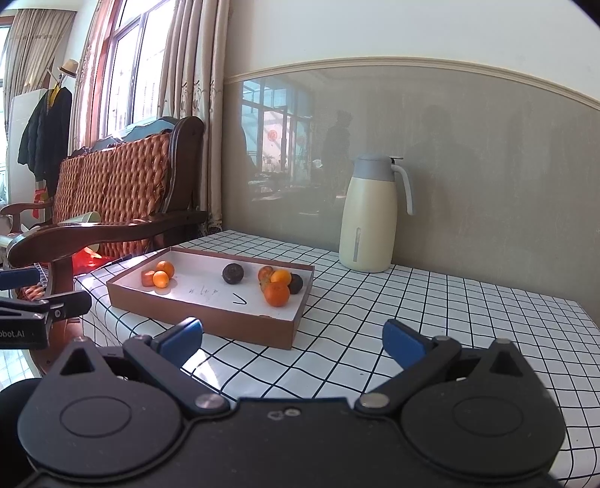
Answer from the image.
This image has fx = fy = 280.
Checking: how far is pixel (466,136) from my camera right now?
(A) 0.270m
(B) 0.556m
B

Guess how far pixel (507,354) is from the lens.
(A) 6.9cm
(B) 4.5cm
A

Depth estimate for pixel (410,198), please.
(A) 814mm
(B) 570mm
B

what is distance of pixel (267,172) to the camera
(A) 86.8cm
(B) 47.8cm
A

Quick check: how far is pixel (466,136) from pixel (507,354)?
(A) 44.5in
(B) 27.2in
B

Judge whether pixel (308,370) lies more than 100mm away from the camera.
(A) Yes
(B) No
A

